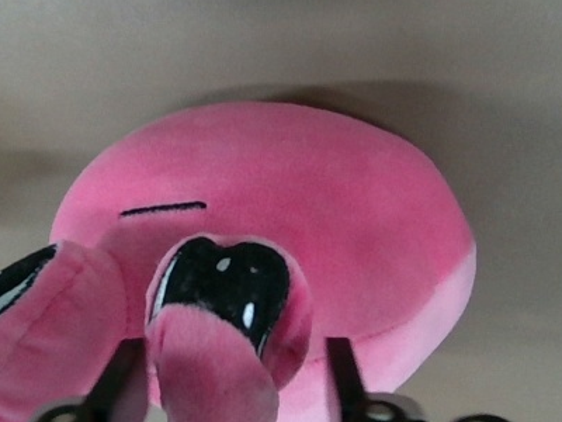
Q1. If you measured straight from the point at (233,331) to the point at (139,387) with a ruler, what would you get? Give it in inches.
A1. 1.3 inches or so.

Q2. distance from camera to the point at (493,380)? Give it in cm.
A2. Estimated at 31.9 centimetres.

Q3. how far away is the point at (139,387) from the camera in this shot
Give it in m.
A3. Approximately 0.149 metres.

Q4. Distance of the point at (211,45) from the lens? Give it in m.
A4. Somewhere near 0.286 metres.

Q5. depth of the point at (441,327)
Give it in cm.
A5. 21.8 centimetres.

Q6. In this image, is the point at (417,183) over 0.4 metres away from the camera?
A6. Nope.

